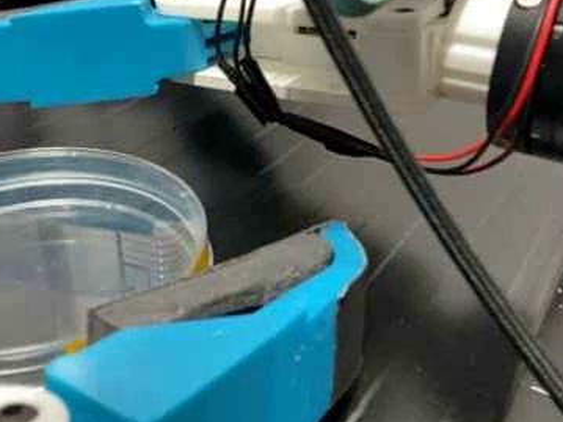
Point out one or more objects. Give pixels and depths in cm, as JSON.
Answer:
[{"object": "petri dish", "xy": [16, 261], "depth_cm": 18.6}]

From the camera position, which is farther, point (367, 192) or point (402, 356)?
point (367, 192)

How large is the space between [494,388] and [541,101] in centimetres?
6.8

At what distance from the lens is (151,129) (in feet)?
0.927

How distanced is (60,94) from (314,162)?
0.096 m

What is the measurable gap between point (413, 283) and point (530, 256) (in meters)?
0.041

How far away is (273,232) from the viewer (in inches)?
8.69

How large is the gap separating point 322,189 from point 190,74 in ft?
0.199

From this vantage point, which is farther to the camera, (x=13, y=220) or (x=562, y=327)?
(x=562, y=327)

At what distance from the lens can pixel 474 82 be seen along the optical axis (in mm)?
188

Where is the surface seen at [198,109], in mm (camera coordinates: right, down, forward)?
(-36, -44, 303)

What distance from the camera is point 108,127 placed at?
28.2 centimetres

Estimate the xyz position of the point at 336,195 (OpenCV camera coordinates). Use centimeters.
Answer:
(1.9, -0.5, 24.4)

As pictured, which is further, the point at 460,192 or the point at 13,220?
the point at 460,192

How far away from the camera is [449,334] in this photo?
186 mm

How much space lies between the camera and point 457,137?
0.290 m

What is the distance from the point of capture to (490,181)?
259 mm

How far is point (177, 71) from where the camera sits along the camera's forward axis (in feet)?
0.740
